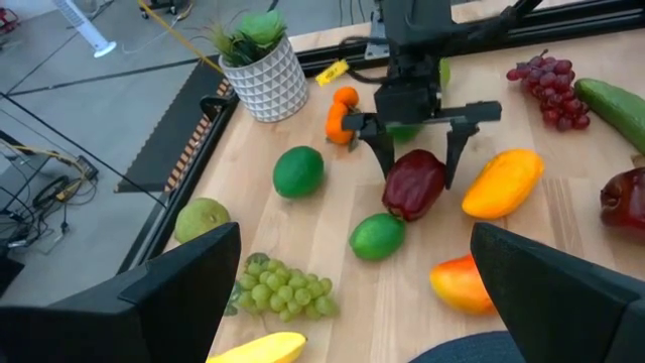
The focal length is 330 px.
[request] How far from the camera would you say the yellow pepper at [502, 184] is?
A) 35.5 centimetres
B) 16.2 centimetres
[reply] A) 35.5 centimetres
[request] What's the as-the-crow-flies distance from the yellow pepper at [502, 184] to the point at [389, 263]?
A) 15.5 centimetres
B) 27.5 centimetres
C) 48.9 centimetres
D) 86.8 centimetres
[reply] A) 15.5 centimetres
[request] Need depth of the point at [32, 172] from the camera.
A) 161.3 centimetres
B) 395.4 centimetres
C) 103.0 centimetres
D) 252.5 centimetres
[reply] D) 252.5 centimetres
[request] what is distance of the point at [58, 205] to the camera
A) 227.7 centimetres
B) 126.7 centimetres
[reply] A) 227.7 centimetres
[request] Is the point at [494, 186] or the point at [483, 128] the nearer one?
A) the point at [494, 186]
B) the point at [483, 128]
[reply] A) the point at [494, 186]
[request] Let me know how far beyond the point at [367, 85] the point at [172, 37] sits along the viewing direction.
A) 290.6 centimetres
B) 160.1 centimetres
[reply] A) 290.6 centimetres
